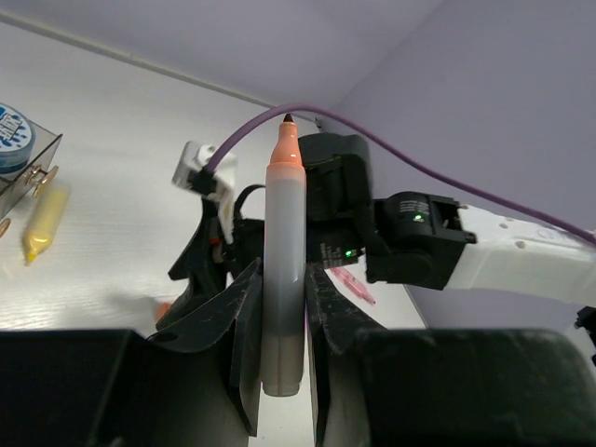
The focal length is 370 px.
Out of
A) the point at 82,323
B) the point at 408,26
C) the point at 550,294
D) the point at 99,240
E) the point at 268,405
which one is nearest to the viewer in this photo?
the point at 268,405

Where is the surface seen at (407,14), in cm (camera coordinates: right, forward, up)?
(24.3, 81.9, 48.7)

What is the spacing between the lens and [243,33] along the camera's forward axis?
692 millimetres

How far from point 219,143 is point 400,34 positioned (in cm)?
54.6

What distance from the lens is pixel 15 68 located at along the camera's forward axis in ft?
1.473

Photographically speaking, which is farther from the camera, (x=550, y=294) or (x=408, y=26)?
(x=408, y=26)

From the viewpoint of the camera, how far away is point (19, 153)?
0.325 m

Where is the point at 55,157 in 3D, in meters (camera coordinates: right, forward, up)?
(-0.286, 0.421, 0.083)

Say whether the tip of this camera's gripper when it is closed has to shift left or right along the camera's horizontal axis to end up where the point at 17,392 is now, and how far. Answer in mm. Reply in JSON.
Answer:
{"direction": "left", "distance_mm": 19}

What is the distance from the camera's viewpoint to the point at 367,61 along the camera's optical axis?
2.981ft

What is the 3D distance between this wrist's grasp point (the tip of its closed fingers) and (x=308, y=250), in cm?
16.3

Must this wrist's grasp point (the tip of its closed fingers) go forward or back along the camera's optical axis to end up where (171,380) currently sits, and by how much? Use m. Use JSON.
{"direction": "back", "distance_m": 0.111}

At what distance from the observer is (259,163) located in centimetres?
70.0

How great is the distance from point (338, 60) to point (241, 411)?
914 millimetres

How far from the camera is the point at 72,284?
36.1 centimetres

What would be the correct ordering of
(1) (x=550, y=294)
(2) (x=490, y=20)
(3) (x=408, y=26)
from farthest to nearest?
(3) (x=408, y=26) → (2) (x=490, y=20) → (1) (x=550, y=294)

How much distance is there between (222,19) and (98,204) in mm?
422

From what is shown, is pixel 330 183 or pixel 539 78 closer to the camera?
pixel 330 183

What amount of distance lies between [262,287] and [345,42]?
84.0 centimetres

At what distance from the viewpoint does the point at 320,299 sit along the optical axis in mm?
100

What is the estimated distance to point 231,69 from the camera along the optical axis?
75.6 centimetres

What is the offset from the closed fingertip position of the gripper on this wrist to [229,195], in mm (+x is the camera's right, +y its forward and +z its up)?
(-49, 134, 42)

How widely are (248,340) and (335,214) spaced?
227mm

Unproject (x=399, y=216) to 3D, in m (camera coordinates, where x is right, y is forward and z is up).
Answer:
(0.081, 0.298, 0.010)

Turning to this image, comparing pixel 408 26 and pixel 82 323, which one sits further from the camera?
pixel 408 26

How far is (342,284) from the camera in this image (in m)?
0.668

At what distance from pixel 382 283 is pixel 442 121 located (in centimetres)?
39.4
